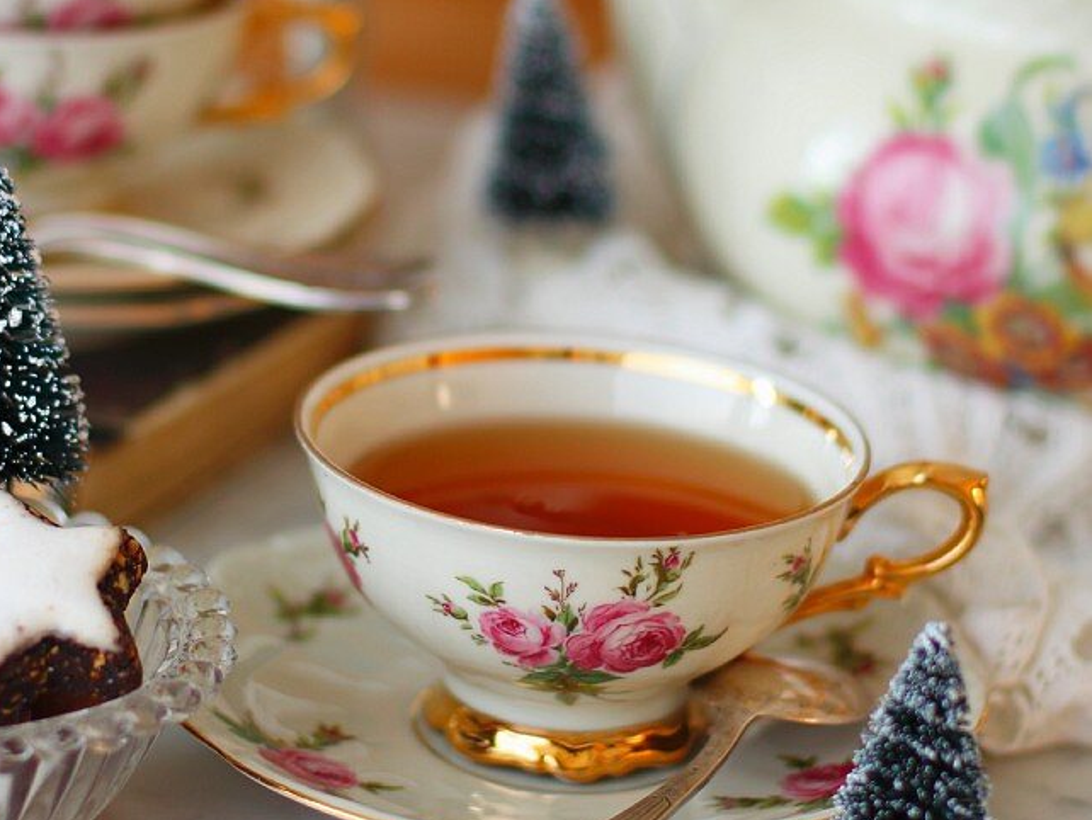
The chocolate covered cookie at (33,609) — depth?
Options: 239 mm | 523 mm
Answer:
523 mm
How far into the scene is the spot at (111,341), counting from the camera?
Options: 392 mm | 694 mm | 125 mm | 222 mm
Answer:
694 mm
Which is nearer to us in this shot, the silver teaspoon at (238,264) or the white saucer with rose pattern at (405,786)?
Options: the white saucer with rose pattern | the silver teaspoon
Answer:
the white saucer with rose pattern
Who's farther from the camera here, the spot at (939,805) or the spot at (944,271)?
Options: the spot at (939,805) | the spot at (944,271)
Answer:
the spot at (944,271)
